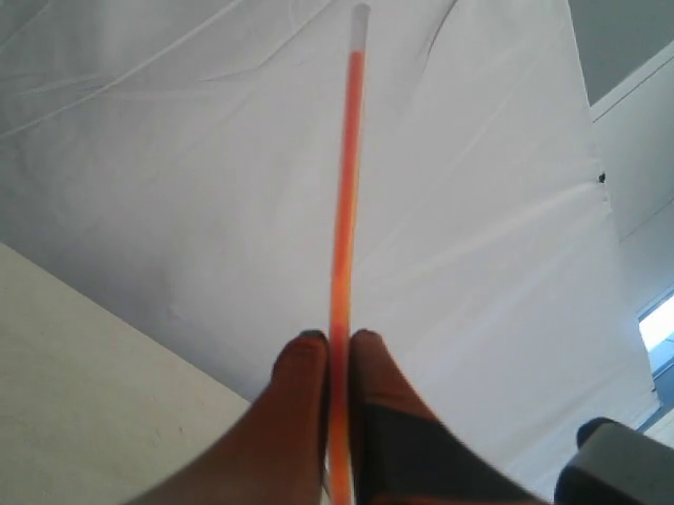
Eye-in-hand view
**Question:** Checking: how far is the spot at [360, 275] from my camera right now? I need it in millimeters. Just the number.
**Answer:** 682

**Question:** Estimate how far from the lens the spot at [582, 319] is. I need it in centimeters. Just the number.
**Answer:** 87.8

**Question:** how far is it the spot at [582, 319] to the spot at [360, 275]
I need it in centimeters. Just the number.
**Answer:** 43.9

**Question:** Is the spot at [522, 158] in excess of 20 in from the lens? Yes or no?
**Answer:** yes

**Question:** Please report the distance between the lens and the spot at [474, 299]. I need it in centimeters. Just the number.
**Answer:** 77.2

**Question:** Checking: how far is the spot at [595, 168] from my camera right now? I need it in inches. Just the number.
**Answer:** 30.3

